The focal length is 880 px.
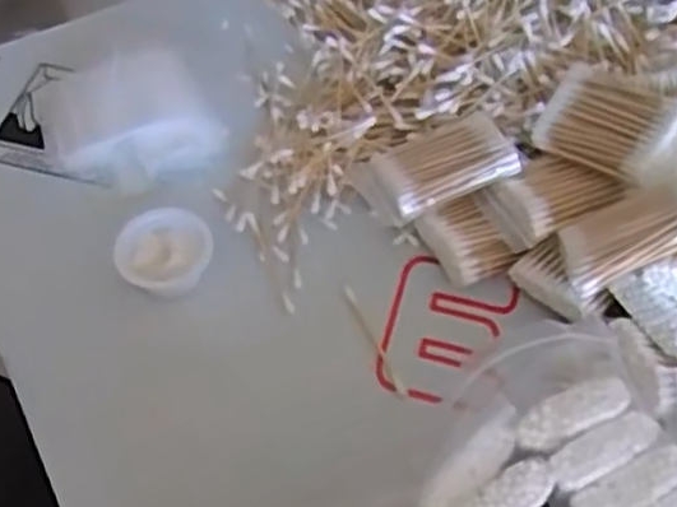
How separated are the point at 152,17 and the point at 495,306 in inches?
12.72

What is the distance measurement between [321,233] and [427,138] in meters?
0.086

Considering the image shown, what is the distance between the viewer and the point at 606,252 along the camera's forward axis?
1.481 ft

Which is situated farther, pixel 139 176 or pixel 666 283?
pixel 139 176

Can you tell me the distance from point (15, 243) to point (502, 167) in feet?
0.980

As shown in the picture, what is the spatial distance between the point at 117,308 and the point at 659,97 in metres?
0.332

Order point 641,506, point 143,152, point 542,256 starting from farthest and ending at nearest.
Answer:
point 143,152 > point 542,256 > point 641,506

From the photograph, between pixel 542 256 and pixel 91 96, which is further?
pixel 91 96

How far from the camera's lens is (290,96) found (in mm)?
589

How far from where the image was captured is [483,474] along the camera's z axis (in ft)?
1.240

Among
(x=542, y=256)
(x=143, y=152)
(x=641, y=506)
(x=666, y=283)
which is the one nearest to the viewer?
(x=641, y=506)

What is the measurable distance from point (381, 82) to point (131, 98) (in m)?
0.166

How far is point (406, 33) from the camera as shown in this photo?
0.566 m

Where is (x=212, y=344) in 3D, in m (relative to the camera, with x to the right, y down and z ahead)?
(-0.073, 0.052, 0.508)

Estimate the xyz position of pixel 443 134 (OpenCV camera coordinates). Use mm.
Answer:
(62, -71, 529)

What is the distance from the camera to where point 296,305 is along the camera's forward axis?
508 millimetres

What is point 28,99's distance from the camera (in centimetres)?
59.4

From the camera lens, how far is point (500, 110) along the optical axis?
54.7cm

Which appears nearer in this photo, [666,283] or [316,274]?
[666,283]

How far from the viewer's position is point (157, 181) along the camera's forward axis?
55.0 cm

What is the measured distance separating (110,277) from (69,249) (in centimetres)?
4.1

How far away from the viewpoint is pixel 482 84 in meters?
0.549

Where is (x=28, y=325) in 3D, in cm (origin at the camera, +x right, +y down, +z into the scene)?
(-18.4, 4.3, 52.2)
